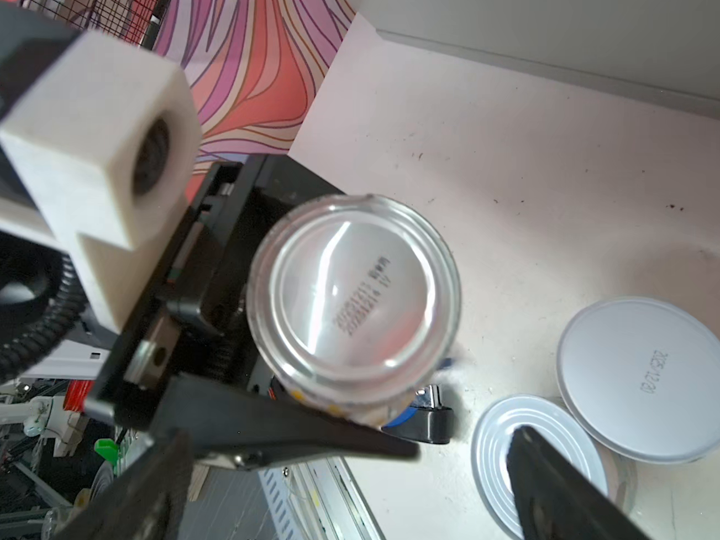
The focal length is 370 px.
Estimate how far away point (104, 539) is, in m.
0.06
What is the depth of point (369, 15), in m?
0.49
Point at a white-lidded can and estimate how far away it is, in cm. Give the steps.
Location: (648, 376)
Opposite edges: (592, 436), (703, 325)
Size in pixels = sqrt((703 - 592)^2 + (436 - 325)^2) = 157 px
Physical size ≈ 7.4 cm
Depth = focal length * physical size / size in pixels = 370 * 7.4 / 157 = 17.4 cm
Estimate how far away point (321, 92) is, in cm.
64.2
